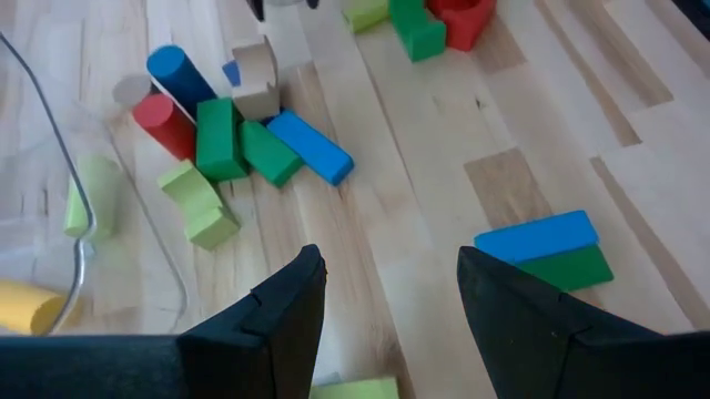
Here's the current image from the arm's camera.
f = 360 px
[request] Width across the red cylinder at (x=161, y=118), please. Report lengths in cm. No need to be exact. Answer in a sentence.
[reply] Measured across, the red cylinder at (x=161, y=118) comes to 3 cm.
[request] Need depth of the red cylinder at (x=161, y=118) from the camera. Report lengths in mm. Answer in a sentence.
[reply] The estimated depth of the red cylinder at (x=161, y=118) from the camera is 253 mm.
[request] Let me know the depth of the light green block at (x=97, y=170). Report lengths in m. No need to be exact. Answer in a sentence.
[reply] The z-distance from the camera to the light green block at (x=97, y=170) is 0.32 m.
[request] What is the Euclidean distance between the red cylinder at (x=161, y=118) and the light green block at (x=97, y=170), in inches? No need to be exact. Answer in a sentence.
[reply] Going straight from the red cylinder at (x=161, y=118) to the light green block at (x=97, y=170) covers 5 in.
